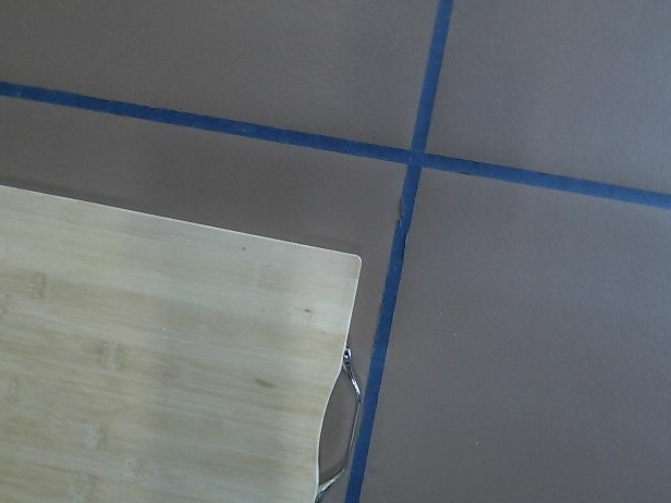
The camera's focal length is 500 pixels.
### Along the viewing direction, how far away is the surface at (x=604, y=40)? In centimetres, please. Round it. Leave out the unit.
35

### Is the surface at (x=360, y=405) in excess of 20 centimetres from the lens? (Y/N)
Y

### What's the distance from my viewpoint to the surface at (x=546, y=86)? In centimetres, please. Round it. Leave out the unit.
35

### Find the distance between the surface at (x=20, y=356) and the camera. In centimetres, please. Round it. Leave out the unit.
35

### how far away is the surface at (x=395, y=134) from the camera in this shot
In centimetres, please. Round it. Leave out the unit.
36

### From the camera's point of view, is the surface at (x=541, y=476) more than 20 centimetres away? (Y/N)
Y

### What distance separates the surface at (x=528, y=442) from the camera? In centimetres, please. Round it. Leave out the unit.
36

